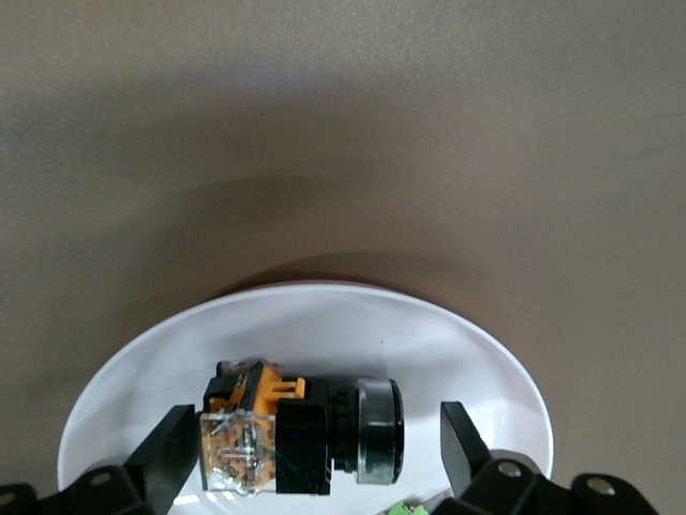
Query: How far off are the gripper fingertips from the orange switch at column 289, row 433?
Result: roughly 33 mm
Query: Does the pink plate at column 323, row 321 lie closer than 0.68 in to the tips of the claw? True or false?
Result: false
